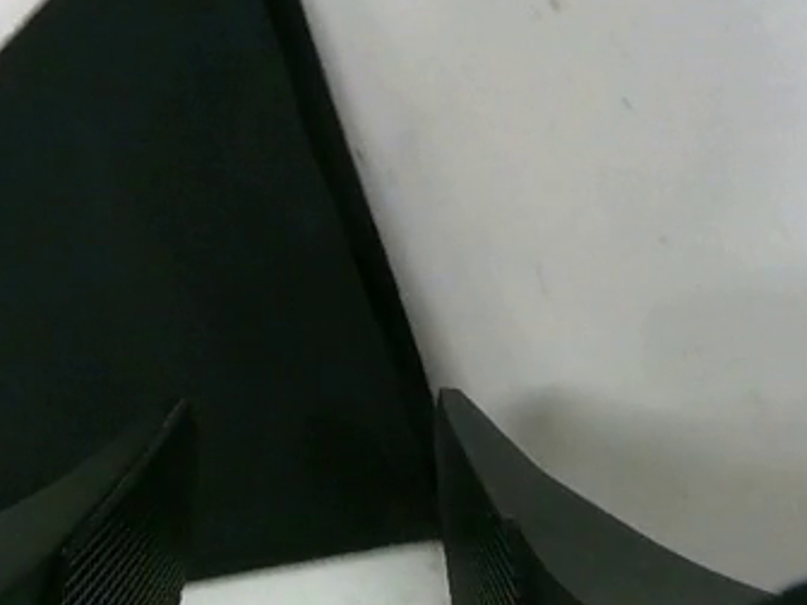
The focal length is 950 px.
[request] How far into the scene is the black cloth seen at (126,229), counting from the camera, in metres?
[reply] approx. 0.236 metres
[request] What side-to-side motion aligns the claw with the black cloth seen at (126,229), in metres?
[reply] 0.049 metres left
